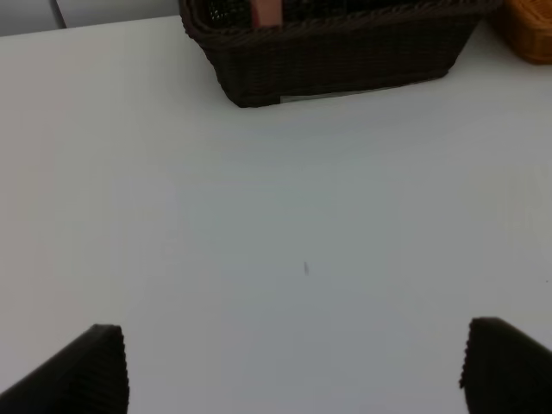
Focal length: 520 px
(1) I'd like to know which is nearer the camera: the spot at [304, 335] or the dark brown basket at pixel [335, 59].
Solution: The spot at [304, 335], it seems.
(2) For this image, determine the depth of the spot at [90, 180]. (Unit: inches) Round it.
Solution: Around 19 inches.
(3) Please report the distance between the lens and the spot at [313, 321]. (Unit: inches) Round it.
Solution: Its depth is about 15 inches.
(4) From where this photo was taken, how far away is the spot at [396, 385]? (Unit: inches) Round it.
Solution: Close to 14 inches.
(5) How far does the camera sit from the spot at [184, 206]? (Unit: inches) Round it.
Solution: I'd estimate 18 inches.
